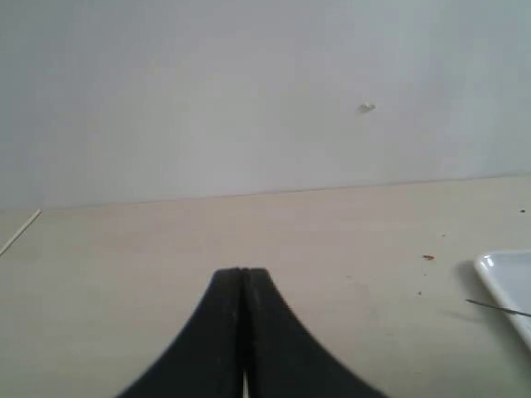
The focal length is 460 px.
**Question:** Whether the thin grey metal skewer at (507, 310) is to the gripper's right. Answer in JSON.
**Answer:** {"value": true}

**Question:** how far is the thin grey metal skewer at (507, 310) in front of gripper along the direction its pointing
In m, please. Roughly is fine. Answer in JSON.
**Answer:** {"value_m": 0.25}

